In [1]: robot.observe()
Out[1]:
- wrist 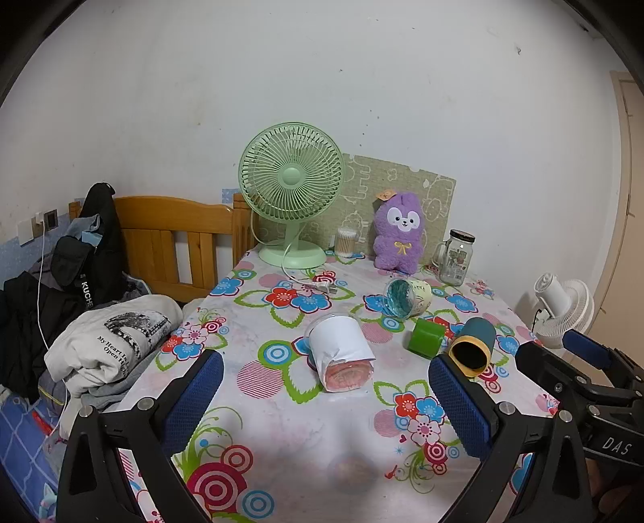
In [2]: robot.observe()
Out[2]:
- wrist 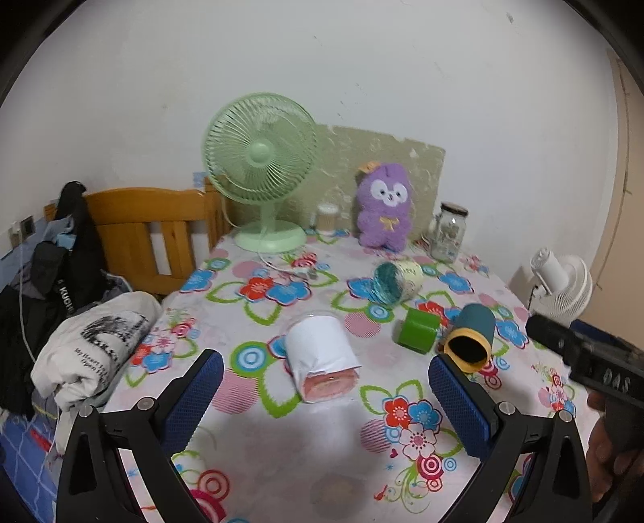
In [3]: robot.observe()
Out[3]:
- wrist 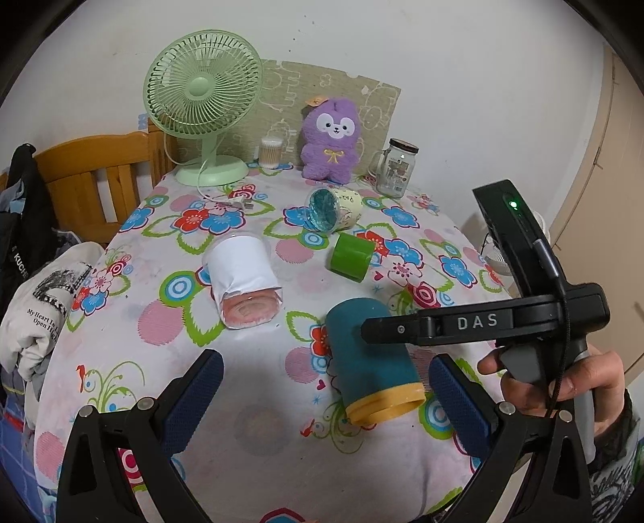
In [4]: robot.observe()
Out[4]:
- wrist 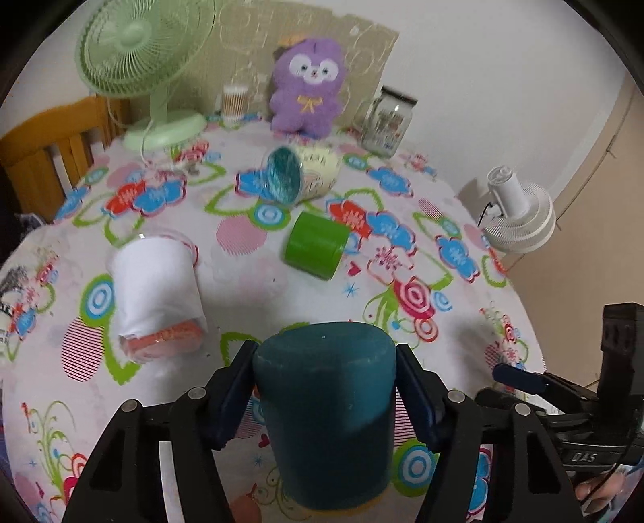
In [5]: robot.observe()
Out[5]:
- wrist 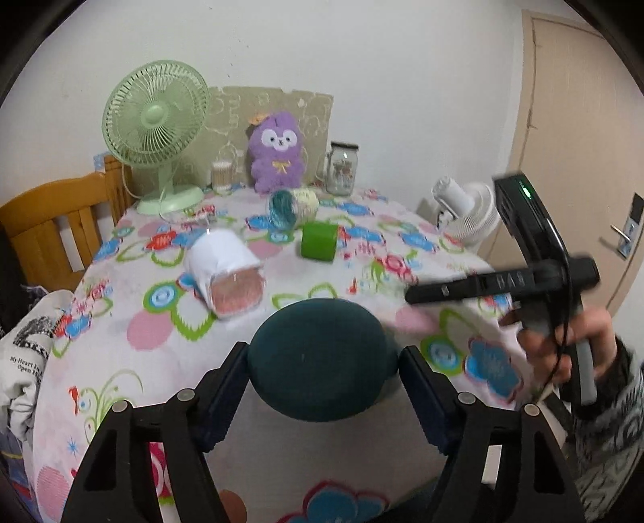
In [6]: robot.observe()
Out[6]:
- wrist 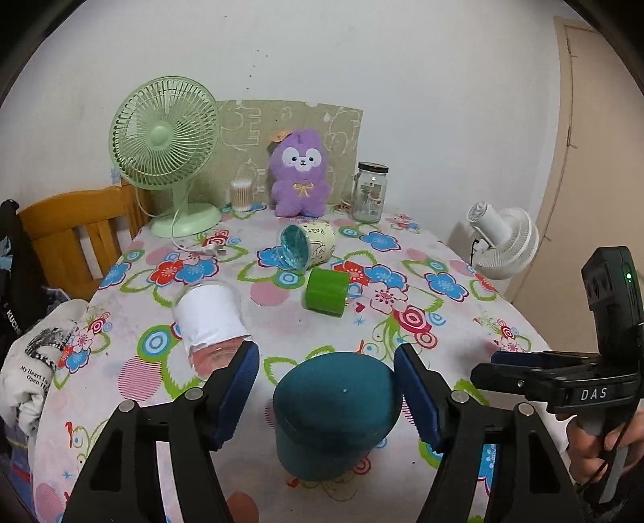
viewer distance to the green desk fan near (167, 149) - 31.7 cm
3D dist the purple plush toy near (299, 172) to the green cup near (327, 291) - 35.6 cm
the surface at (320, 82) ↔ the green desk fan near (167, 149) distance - 41.5 cm
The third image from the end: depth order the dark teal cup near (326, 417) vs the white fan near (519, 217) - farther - the white fan
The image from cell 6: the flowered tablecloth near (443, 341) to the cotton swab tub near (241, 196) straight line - 53.5 cm
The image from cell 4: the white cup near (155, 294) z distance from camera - 12.2 cm
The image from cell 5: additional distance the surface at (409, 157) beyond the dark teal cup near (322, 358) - 70.2 cm
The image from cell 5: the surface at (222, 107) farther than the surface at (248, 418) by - 33.1 cm
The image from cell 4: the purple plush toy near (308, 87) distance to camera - 34.5 cm
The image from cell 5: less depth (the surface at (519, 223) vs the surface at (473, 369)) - the surface at (519, 223)
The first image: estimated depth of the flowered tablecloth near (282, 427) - 21.9 cm
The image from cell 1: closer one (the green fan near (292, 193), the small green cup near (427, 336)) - the small green cup
